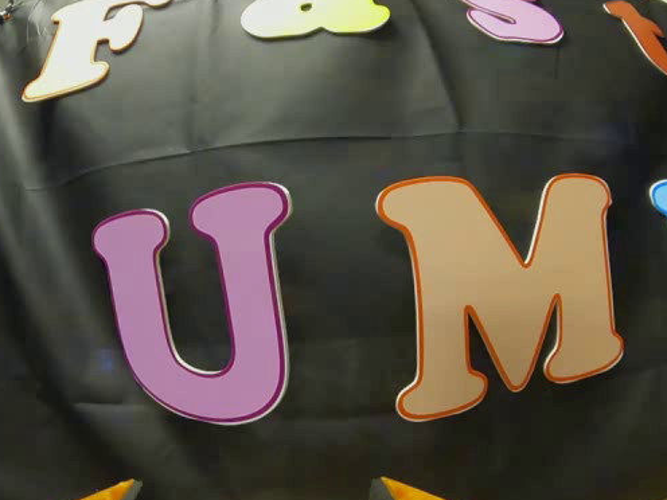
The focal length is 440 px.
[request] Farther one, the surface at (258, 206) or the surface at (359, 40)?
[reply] surface at (359, 40)
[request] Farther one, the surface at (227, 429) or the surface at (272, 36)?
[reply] surface at (272, 36)
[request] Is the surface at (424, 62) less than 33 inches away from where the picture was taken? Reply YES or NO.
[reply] YES
